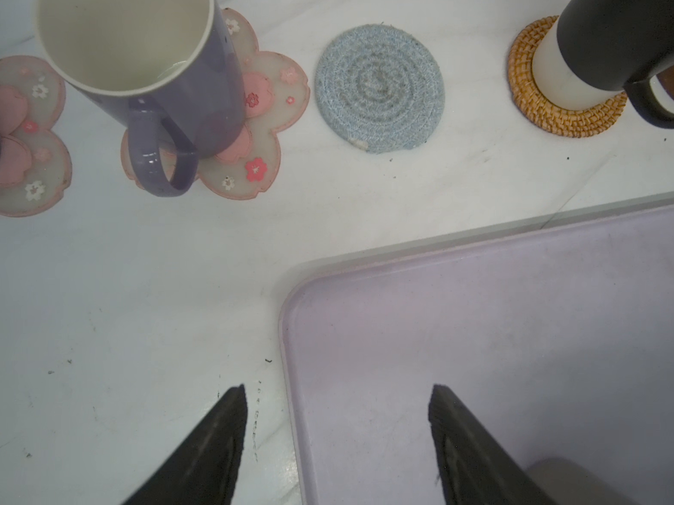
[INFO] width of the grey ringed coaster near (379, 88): 108 mm
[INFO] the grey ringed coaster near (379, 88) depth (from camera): 237 mm
